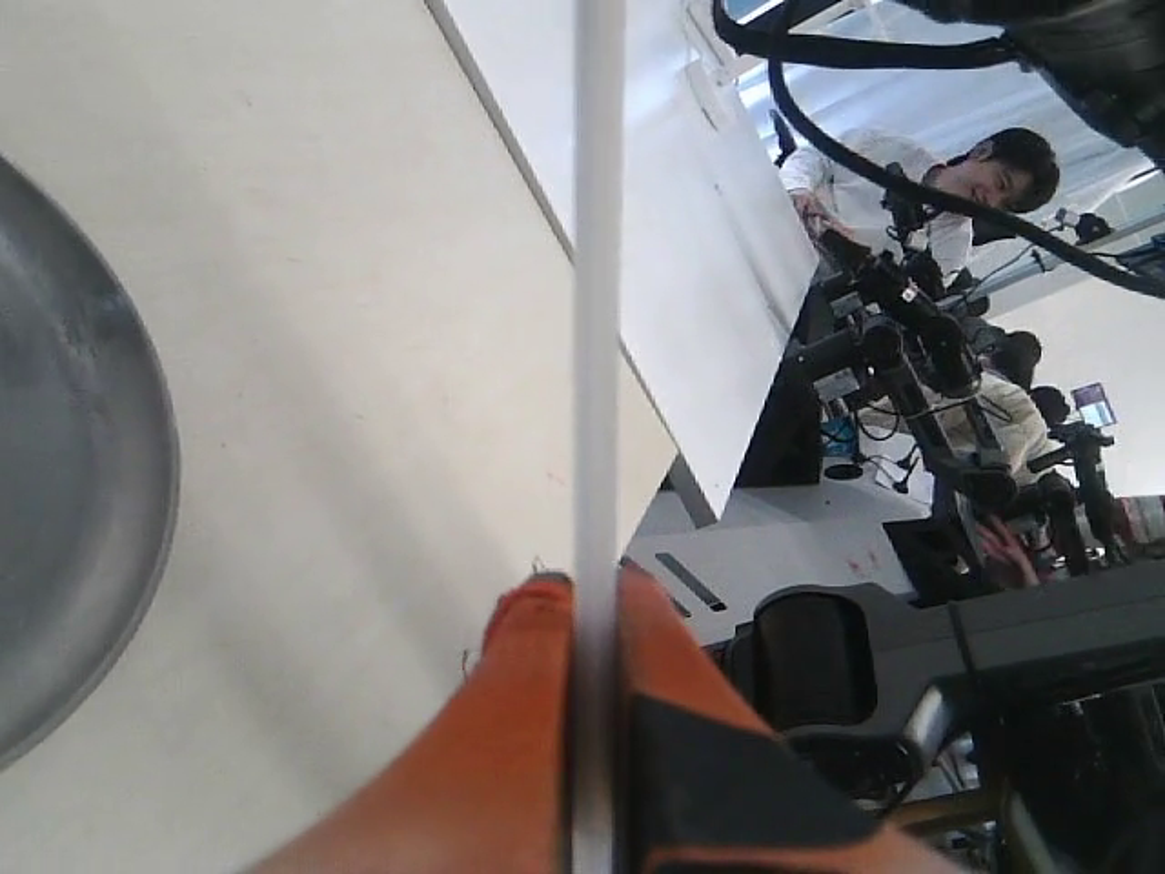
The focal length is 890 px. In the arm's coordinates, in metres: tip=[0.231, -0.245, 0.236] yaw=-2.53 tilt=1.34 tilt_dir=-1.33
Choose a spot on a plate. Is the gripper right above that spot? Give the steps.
Plate: at (73, 528)
Spot straight below the gripper: left of the picture
Gap right in the picture ≈ 0.027 m
Gap up in the picture ≈ 0.126 m
Picture right, in the arm's axes = (cos(yaw), sin(yaw)) = (cos(-2.53), sin(-2.53)) = (-0.819, -0.574)
Picture up, in the arm's axes = (-sin(yaw), cos(yaw)) = (0.574, -0.819)
Move = gap right * picture right + gap up * picture up = 0.027 * (-0.819, -0.574) + 0.126 * (0.574, -0.819) = (0.050, -0.119) m
Goal = tip + move = (0.231, -0.245) + (0.050, -0.119) = (0.281, -0.364) m
Length of the move = sqrt(0.050^2 + (-0.119)^2) = 0.129 m
Lined up (within 0.02 m)? 0.129 >= 0.02, so no
